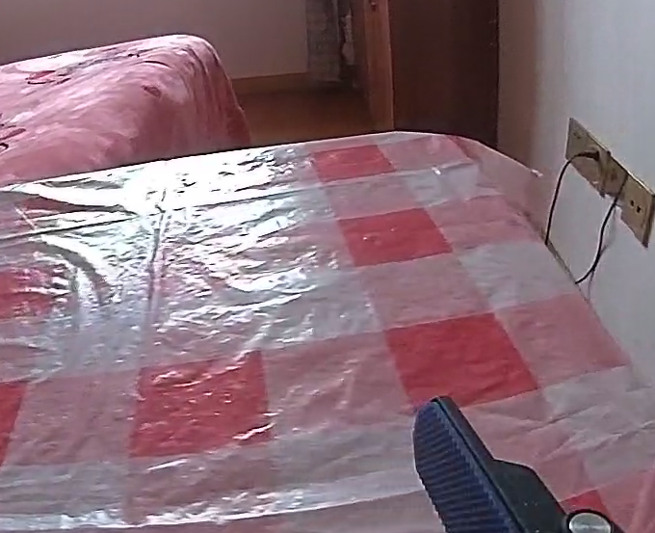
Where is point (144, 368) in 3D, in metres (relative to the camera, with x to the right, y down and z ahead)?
(-0.083, 0.048, 0.263)

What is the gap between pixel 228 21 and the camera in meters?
2.428

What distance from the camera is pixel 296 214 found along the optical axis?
0.380 m

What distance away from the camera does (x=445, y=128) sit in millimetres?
1615

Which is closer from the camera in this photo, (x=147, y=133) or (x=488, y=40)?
(x=147, y=133)

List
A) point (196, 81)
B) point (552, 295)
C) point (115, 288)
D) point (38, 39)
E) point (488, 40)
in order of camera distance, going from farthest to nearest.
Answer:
point (38, 39) → point (488, 40) → point (196, 81) → point (115, 288) → point (552, 295)

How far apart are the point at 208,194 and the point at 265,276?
0.386 ft

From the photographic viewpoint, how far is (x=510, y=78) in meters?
1.443

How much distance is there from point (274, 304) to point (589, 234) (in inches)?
38.40

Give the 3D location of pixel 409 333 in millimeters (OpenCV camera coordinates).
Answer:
(39, 31, 275)

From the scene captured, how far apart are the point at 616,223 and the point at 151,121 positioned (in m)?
0.865

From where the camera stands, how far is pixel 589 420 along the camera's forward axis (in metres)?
0.222

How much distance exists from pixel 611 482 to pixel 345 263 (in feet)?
0.610

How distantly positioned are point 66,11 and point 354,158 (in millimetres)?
2468

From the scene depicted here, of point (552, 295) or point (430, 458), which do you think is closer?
point (430, 458)

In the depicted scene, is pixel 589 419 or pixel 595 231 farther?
pixel 595 231

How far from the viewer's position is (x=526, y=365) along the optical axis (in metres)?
0.251

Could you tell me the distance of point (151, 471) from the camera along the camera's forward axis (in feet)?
0.696

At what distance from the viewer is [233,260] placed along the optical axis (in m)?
0.339

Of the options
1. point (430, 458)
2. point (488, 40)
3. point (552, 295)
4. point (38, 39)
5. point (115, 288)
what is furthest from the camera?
point (38, 39)

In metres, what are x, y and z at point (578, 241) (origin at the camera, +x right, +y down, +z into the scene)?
(0.525, -0.047, 1.156)

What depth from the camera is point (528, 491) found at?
8.7 centimetres
